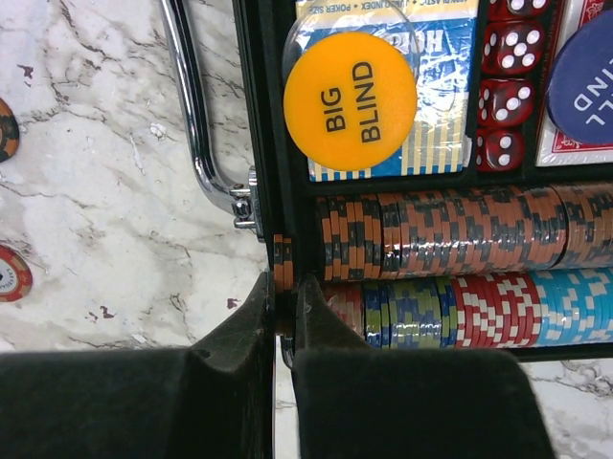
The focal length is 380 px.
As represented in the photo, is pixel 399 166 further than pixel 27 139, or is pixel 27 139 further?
pixel 27 139

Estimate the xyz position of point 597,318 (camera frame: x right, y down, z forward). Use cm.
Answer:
(13.0, 3.9, 16.8)

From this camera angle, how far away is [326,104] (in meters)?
0.136

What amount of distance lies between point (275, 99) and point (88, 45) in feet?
0.318

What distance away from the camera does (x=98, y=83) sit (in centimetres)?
17.2

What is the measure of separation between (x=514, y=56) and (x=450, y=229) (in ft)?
0.226

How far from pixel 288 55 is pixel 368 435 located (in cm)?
13.1

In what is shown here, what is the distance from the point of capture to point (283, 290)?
0.452ft

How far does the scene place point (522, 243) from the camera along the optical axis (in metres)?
0.152

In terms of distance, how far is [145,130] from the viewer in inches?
7.13

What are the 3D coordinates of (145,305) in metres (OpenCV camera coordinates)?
(-0.100, 0.045, 0.227)

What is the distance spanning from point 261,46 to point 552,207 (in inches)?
5.11

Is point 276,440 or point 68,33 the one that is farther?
point 276,440

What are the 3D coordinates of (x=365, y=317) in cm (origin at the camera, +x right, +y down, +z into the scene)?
(2.6, 4.0, 17.4)

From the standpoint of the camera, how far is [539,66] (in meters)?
0.143

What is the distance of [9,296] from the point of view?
8.77 inches

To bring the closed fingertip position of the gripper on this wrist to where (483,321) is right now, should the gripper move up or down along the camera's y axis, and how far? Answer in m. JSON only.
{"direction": "down", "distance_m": 0.021}

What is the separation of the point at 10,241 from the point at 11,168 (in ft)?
0.148

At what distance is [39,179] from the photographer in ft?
0.632

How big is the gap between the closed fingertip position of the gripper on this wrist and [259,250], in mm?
64

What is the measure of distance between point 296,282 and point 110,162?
0.392ft

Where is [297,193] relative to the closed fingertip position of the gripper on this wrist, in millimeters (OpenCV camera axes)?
(1, -35, 5)

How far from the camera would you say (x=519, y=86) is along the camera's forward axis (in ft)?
0.473

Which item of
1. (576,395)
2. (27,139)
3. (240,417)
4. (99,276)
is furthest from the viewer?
(576,395)

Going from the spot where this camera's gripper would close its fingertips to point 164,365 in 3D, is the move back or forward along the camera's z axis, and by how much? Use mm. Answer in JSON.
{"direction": "back", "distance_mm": 110}

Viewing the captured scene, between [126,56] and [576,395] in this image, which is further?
[576,395]

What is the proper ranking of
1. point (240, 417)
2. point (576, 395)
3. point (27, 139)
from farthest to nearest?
point (576, 395)
point (27, 139)
point (240, 417)
